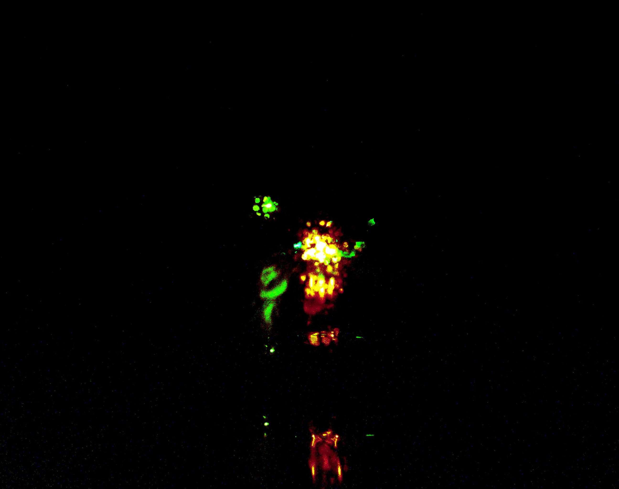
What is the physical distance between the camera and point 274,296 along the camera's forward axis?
672 centimetres

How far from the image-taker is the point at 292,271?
12.8 metres

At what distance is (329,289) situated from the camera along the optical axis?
779 cm

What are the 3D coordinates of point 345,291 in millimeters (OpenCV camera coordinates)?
(1012, 1525, 7335)

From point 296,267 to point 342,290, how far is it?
8008 millimetres

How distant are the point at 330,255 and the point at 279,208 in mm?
15725

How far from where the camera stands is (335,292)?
701cm

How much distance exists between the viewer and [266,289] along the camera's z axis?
25.6ft

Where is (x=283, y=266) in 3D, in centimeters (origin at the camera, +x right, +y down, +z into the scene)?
(-213, 160, 1639)

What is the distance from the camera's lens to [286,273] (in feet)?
38.8

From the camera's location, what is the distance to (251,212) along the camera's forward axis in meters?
24.5

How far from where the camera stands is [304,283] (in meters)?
8.86

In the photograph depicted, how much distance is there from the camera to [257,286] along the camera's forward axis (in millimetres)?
8459

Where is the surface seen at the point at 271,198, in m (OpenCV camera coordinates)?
(-4.62, -4.86, 25.48)
